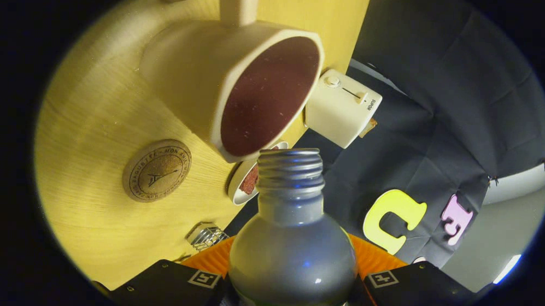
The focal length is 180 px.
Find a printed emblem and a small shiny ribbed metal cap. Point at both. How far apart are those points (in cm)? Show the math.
Printed emblem: at (157, 171), depth ≈ 16.3 cm
Small shiny ribbed metal cap: at (291, 170), depth ≈ 7.7 cm
Offset across the image ≈ 15.5 cm
Depth offset = 16.3 - 7.7 = 8.6 cm
Straight-line distance = √(offset across the image² + depth offset²) = √(15.5² + 8.6²) = 17.7 cm
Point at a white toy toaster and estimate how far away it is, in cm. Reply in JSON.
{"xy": [342, 106], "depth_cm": 37.4}
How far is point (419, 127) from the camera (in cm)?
76.3
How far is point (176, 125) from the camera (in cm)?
15.9
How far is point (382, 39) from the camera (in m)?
0.571
